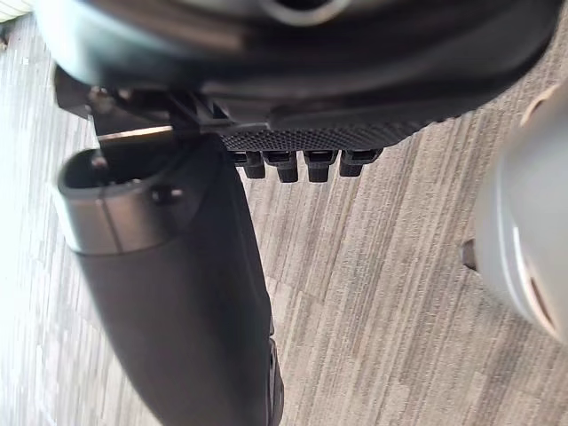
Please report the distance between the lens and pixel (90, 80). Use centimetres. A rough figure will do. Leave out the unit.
5
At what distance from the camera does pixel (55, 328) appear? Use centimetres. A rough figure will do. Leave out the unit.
117
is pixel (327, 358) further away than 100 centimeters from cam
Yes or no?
no
